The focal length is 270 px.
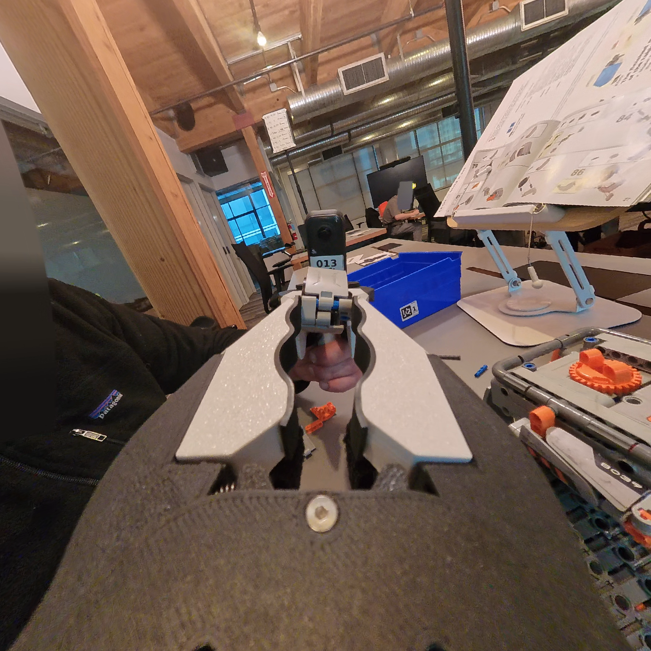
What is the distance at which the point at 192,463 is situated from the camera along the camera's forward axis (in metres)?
0.06

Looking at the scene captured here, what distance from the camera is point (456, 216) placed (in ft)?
1.57

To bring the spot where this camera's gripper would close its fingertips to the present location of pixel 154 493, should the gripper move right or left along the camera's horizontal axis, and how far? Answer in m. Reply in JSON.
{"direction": "left", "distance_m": 0.035}

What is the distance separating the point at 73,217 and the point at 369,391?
167.70 inches

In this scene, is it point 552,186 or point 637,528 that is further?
point 552,186

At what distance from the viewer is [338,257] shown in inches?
12.49

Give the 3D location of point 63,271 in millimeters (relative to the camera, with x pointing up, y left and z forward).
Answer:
(545, 2655, 2768)

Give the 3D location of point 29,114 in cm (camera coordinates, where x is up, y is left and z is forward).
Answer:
(150.7, 211.6, 195.4)

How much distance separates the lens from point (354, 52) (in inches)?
157.87

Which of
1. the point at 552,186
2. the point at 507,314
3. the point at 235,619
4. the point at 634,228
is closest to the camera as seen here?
the point at 235,619

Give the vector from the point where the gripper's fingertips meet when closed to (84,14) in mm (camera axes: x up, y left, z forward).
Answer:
(681, 539, 458)

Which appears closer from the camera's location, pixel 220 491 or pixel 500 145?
pixel 220 491

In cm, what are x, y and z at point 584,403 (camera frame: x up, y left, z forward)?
(-4.0, -13.3, 14.0)

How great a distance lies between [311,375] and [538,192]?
0.34 m

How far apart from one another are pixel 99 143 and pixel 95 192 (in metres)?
0.11

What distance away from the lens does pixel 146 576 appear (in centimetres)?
4.2

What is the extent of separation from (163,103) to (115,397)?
5425 mm

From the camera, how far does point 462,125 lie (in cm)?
100.8

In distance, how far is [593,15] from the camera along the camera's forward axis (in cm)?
425.4

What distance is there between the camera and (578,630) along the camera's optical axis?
0.04 meters

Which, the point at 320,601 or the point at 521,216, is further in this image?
the point at 521,216

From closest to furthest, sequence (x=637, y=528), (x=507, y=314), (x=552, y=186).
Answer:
(x=637, y=528) < (x=552, y=186) < (x=507, y=314)

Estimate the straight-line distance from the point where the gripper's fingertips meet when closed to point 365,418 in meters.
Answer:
0.09

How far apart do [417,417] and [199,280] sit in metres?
0.82

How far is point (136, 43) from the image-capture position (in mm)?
2989

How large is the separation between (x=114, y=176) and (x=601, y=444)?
0.96 m

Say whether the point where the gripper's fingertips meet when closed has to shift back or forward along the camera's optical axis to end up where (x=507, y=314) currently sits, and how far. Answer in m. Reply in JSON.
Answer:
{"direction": "forward", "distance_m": 0.310}
